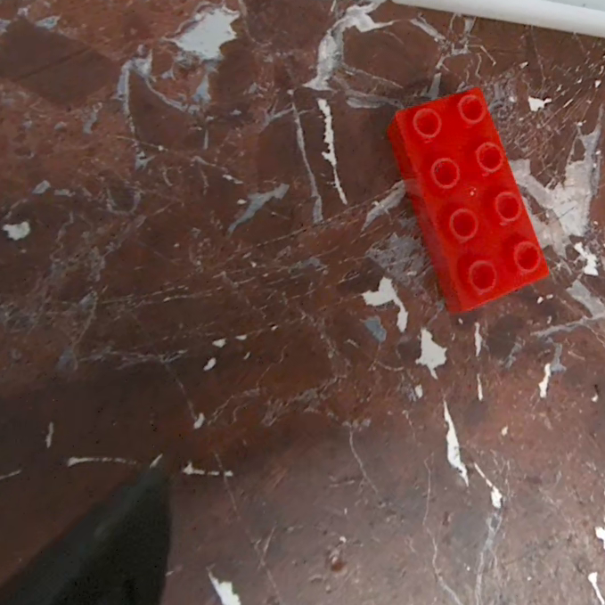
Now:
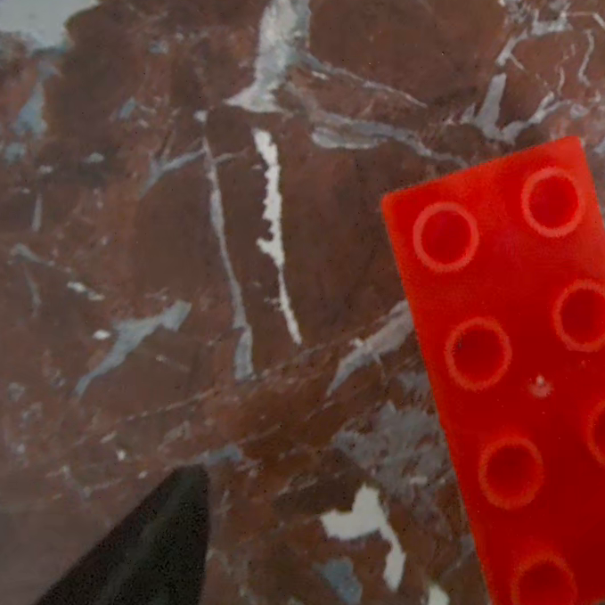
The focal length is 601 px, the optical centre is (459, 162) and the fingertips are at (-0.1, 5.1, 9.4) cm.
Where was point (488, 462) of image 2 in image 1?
[453, 220]
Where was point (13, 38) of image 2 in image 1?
[192, 54]
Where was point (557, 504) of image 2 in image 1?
[485, 238]
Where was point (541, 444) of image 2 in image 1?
[476, 212]
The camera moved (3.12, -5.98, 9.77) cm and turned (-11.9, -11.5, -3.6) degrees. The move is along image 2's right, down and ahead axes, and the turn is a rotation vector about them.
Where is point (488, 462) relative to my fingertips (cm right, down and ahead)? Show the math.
Same point in image 1: (453, 220)
Lens distortion: small
Without the rotation = (453, 220) rotated by (11.9, 11.5, 3.6) degrees = (576, 98)
Parallax in y = 98 - 462 = -364 px
Pixels from centre = 98 - 162 = -64 px
Depth = (focal length · move down - pixels from centre · move ahead) / parallax = (601 · (-5.98) - (-64) · 9.77) / (-364) = (-3593.98 - (-625.28)) / (-364) = -2968.7 / (-364) = 8.2 cm
Right of the camera ≈ 0.4 cm
Down from the camera ≈ 3.8 cm
Offset = (right, down, depth) - fingertips = (0.4, 3.8, 8.2) - (-0.1, 5.1, 9.4) = (0.5, -1.3, -1.2) cm
Between the fingers? maybe
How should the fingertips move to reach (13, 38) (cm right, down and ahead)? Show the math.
Same point in image 1: (192, 54)
Lens distortion: small
Without the rotation = (192, 54) rotated by (11.9, 11.5, 3.6) degrees = (326, -83)
Parallax in x = 326 - 13 = 313 px
Pixels from centre = 326 - 459 = -133 px
Depth = (focal length · move right - pixels from centre · move ahead) / parallax = (601 · 3.12 - (-133) · 9.77) / 313 = (1875.12 - (-1299.41)) / 313 = 3174.53 / 313 = 10.1 cm
Right of the camera = (x - centre x) · depth / focal length = (13 - 459) · 10.1 / 601 = -7.5 cm
Down from the camera = (y - centre y) · depth / focal length = (38 - 162) · 10.1 / 601 = -2.1 cm
Offset = (right, down, depth) - fingertips = (-7.5, -2.1, 10.1) - (-0.1, 5.1, 9.4) = (-7.4, -7.2, 0.7) cm
Between the fingers? no
